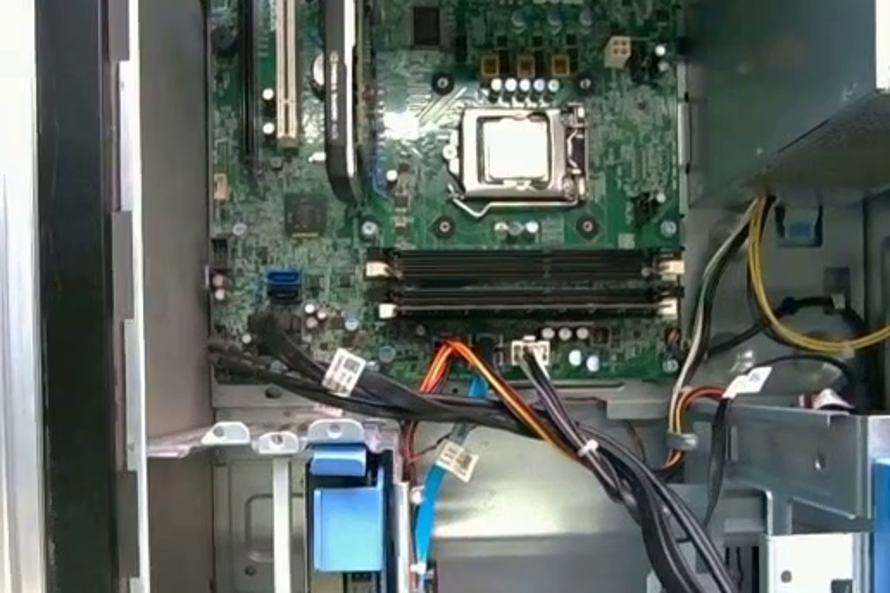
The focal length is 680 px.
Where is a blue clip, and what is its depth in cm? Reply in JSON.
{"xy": [349, 502], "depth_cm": 21.5}
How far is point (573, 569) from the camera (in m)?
0.38
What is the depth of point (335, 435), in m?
0.21
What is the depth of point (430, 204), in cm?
35.5
